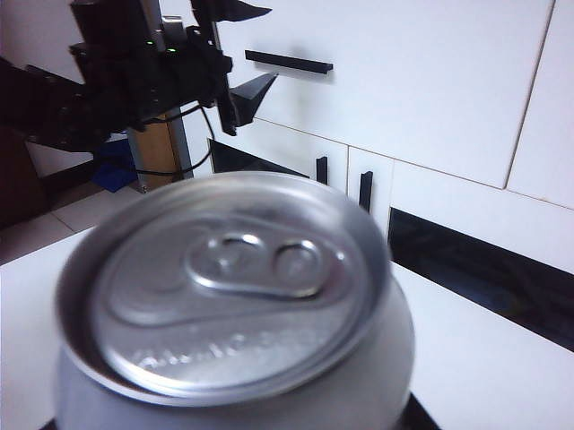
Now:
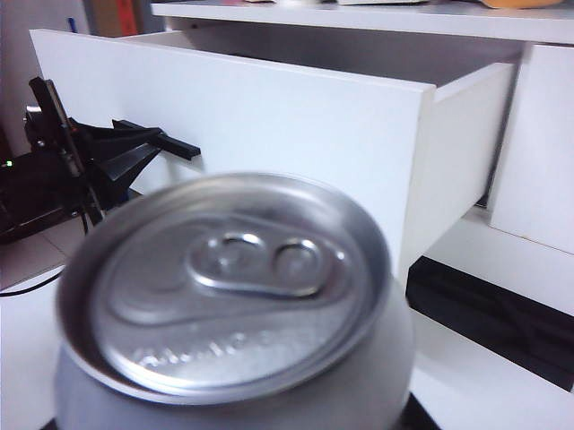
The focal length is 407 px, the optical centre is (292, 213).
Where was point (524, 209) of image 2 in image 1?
[545, 169]
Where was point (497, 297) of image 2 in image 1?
[514, 265]
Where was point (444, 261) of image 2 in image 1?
[458, 228]
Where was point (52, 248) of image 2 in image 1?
[65, 227]
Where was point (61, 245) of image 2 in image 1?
[73, 224]
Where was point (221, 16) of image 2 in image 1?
out of view
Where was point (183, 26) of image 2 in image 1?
out of view
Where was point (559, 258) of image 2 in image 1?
out of view
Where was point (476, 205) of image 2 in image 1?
hidden
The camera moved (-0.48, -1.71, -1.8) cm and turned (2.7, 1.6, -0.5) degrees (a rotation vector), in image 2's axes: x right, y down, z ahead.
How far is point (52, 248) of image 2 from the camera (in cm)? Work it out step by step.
Match in image 1: (65, 227)
Lens distortion: small
With the camera's turn undone = (65, 227) rotated by (-2.7, -1.6, 0.5) degrees = (49, 245)
Parallax in x = 49 - 52 = -3 px, too small to triangulate
Depth by eye ~ 199.9 cm
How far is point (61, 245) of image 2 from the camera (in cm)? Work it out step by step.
Match in image 1: (73, 224)
Lens distortion: small
With the camera's turn undone = (73, 224) rotated by (-2.7, -1.6, 0.5) degrees = (57, 242)
Parallax in x = 57 - 61 = -4 px, too small to triangulate
Depth by eye ~ 202.0 cm
